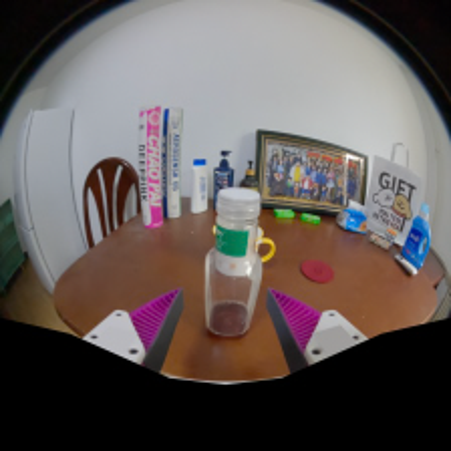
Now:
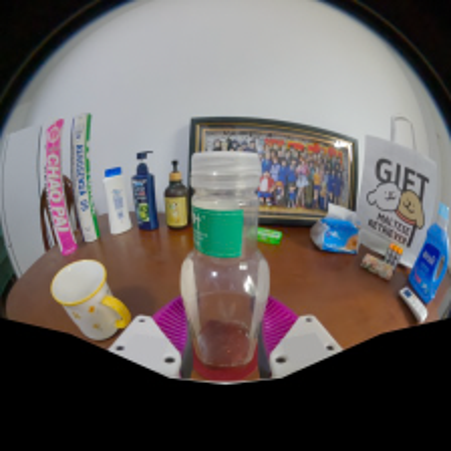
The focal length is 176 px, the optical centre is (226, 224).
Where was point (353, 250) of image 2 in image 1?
[364, 231]
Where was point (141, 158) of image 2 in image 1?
[224, 155]
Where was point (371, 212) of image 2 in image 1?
[375, 207]
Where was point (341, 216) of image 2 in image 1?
[356, 208]
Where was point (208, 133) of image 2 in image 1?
[269, 143]
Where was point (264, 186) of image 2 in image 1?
[306, 185]
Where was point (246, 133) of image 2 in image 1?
[295, 146]
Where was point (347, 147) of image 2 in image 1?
[360, 161]
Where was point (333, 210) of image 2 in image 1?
[351, 204]
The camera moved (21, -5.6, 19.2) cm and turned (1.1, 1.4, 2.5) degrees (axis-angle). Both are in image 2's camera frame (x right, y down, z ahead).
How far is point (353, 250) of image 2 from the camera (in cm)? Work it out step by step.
Same point in image 1: (364, 231)
Lens distortion: too large to triangulate
Depth ≈ 38.8 cm
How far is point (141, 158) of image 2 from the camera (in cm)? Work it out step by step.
Same point in image 1: (224, 155)
Lens distortion: too large to triangulate
Depth ≈ 43.2 cm
